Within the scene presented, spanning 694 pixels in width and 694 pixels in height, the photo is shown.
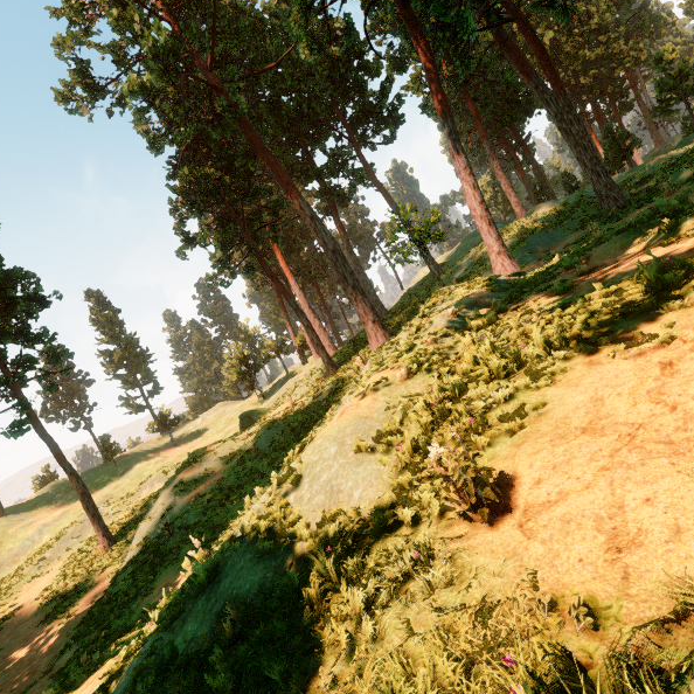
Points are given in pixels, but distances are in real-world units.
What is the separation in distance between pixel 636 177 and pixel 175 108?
105 feet

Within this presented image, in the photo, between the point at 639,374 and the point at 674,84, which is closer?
the point at 639,374

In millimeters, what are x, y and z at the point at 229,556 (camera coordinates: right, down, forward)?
(-1836, 3253, 5821)

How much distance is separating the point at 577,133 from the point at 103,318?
59978 mm

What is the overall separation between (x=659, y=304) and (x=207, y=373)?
75693mm

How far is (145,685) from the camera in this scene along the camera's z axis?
4.99 meters

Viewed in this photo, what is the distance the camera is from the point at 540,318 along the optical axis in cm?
746

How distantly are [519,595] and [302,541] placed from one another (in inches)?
130

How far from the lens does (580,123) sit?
73.9 ft

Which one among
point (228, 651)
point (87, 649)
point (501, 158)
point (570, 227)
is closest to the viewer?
point (228, 651)

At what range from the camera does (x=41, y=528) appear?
102 ft

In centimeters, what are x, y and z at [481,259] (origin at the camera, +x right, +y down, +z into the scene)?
(942, -613, 2642)

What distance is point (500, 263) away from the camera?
16.7 m

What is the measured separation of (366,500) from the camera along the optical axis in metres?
5.00

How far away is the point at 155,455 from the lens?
143 ft

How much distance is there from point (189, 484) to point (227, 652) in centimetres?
1845

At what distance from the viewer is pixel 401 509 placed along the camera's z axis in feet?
14.0

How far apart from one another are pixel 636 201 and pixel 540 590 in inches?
1010

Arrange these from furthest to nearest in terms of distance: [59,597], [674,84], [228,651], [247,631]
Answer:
[674,84]
[59,597]
[247,631]
[228,651]

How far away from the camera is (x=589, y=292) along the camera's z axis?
7.58 metres

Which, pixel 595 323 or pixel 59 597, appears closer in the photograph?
pixel 595 323

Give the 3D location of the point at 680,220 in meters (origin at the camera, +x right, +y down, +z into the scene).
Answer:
(7.31, -2.79, 8.37)

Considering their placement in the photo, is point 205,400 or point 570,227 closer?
point 570,227
